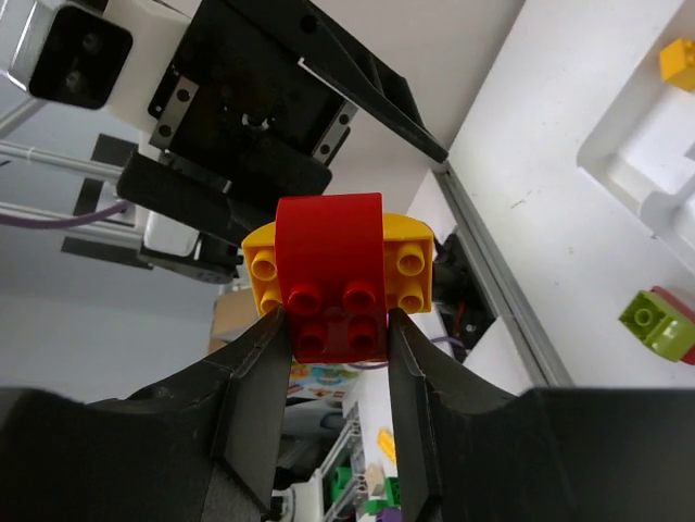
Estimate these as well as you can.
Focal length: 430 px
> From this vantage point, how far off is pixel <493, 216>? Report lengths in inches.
It's about 24.8in away.
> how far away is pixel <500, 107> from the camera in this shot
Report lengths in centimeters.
67.0cm, roughly.
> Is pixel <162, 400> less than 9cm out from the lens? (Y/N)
Y
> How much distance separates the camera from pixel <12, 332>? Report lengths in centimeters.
Looks like 256.0cm.
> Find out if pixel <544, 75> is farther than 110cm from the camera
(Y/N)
N
